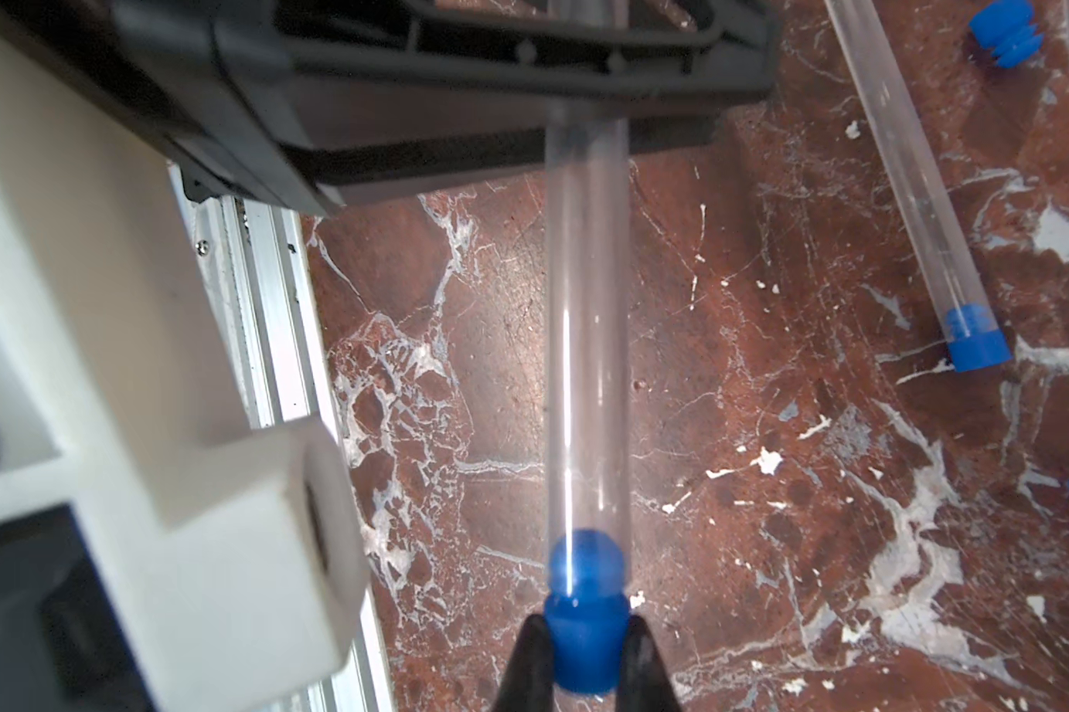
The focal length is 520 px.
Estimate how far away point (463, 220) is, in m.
0.27
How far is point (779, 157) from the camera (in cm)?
21.6
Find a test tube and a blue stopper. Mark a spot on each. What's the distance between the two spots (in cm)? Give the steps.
Test tube: pixel (976, 340), depth: about 17.7 cm
Blue stopper: pixel (584, 613), depth: about 8.6 cm
Gap across the image: about 14.1 cm
Depth gap = 17.7 - 8.6 = 9.1 cm
Distance = sqrt(gap across the image^2 + depth gap^2) = sqrt(14.1^2 + 9.1^2) = 16.8 cm
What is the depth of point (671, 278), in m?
0.23
